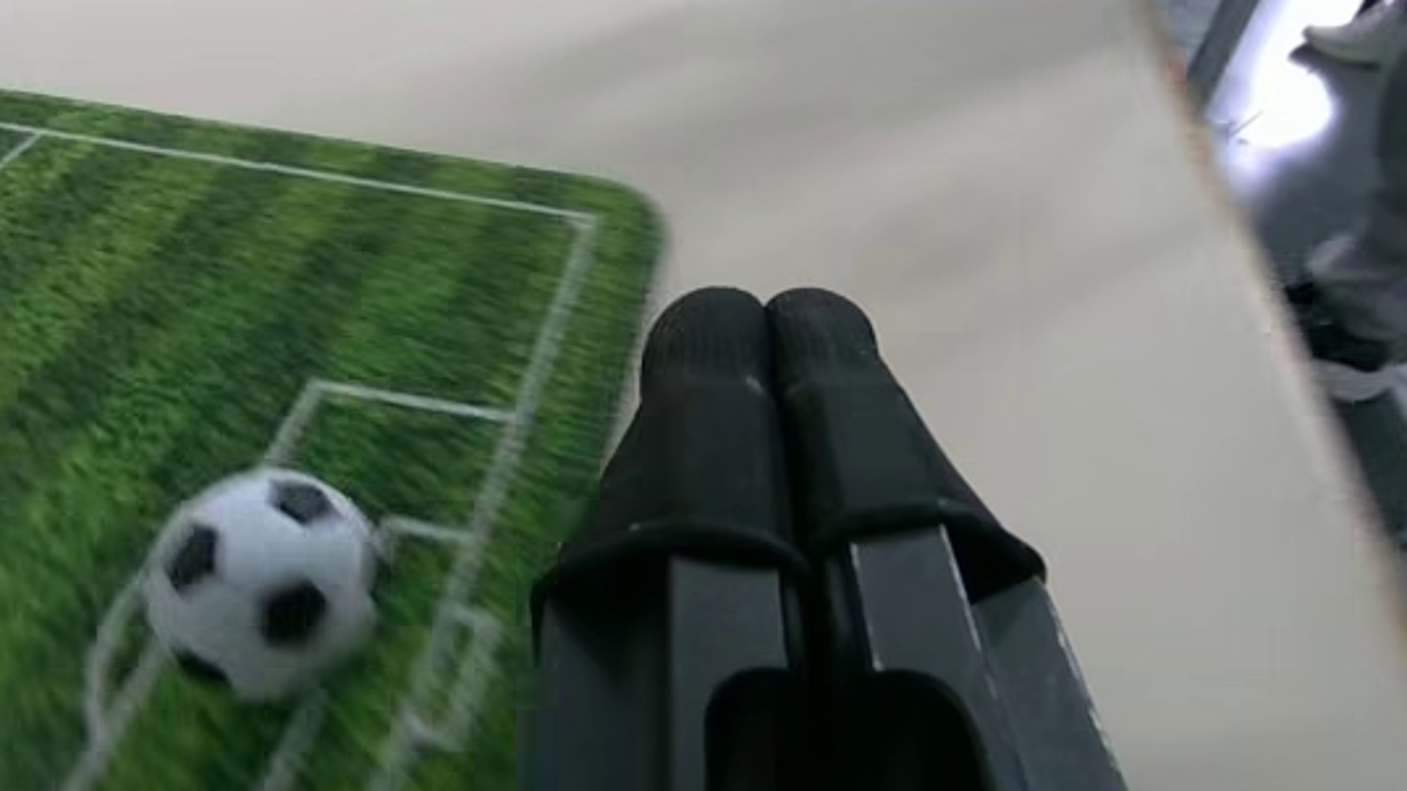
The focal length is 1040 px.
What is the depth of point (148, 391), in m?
0.153
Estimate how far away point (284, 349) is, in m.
0.161
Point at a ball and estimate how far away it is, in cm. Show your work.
Position in the image: (260, 574)
Opposite edges: (169, 522), (365, 639)
Size in the image = √((365 - 169)² + (639 - 522)²) = 228 px
Actual size ≈ 2.5 cm
Distance = focal length × actual size / size in the image = 1040 × 2.5 / 228 = 11.4 cm
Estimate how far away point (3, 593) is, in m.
0.125
